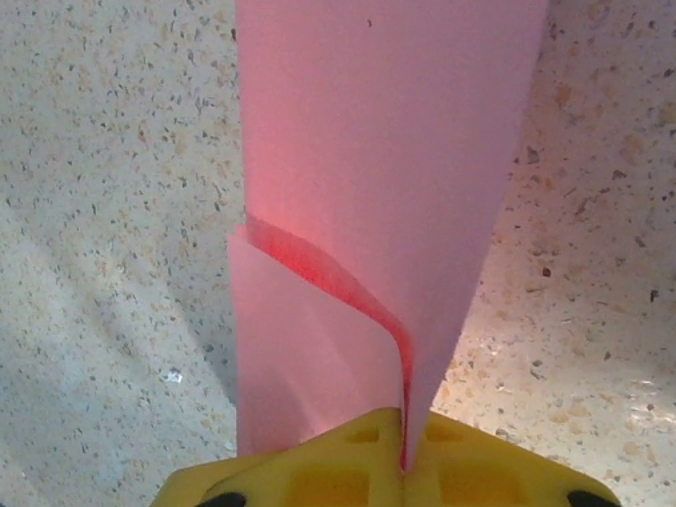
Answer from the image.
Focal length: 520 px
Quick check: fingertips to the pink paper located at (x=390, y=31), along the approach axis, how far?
4.8 centimetres
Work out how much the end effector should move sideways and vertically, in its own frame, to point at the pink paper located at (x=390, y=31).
left 0.3 centimetres / up 6.4 centimetres
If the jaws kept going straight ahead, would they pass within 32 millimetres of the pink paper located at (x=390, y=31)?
no
